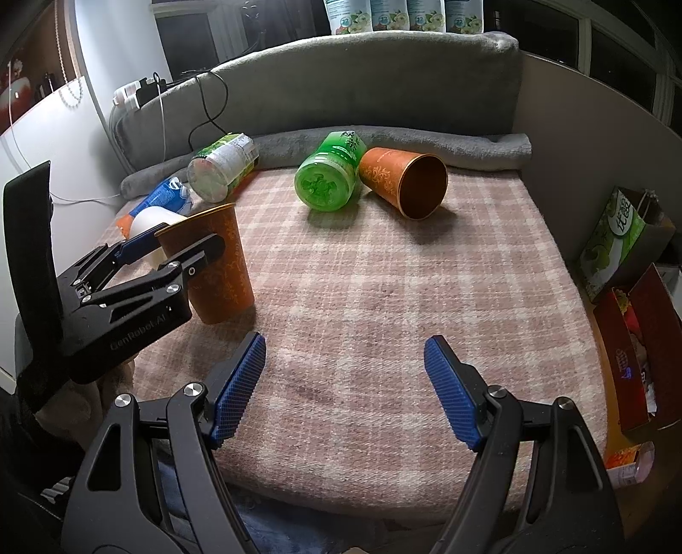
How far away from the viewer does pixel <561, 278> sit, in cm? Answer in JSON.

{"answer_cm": 18}

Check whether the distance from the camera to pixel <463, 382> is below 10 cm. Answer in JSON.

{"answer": true}

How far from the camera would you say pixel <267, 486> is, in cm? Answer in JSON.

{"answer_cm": 12}

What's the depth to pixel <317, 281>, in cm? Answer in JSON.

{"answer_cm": 23}

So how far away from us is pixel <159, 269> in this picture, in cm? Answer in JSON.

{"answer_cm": 13}

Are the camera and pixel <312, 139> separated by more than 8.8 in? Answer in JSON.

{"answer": true}

